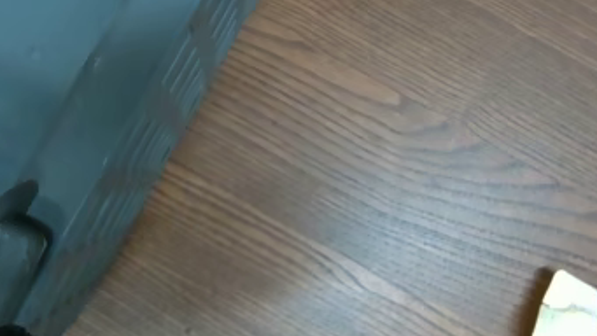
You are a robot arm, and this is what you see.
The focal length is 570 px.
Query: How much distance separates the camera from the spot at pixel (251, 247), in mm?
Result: about 405 mm
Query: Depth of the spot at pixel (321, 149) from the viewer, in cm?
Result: about 41.2 cm
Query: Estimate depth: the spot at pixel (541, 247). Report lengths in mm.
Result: about 412 mm
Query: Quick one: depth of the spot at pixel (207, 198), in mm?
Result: about 406 mm
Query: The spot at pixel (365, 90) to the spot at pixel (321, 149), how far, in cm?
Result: about 5.5 cm
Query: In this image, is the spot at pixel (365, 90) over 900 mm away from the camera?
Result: no
